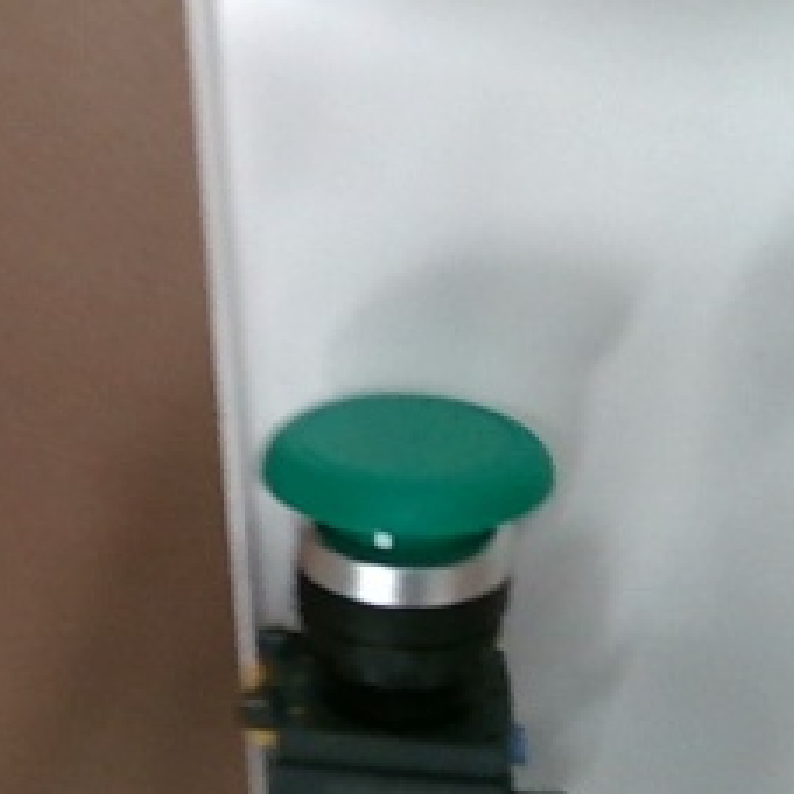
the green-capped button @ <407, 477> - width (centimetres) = 3.5
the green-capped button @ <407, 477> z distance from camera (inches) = 6.6
